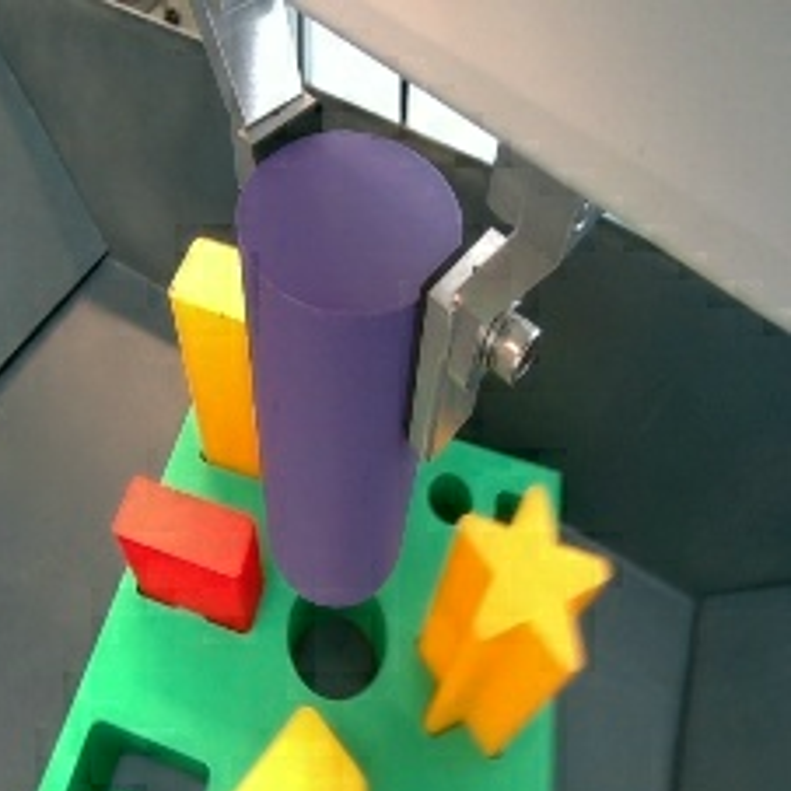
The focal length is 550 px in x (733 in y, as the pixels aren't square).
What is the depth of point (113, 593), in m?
0.342
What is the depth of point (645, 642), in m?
0.340
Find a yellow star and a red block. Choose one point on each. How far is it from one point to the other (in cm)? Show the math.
Yellow star: at (498, 635), depth ≈ 18.5 cm
Red block: at (190, 551), depth ≈ 24.6 cm
Offset across the image ≈ 12.1 cm
Depth offset = 24.6 - 18.5 = 6.1 cm
Total distance = √(offset across the image² + depth offset²) = √(12.1² + 6.1²) = 13.6 cm
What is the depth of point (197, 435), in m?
0.334
